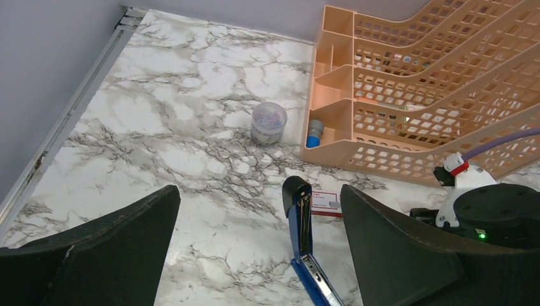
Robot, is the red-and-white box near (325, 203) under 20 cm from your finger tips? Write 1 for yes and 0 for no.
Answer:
0
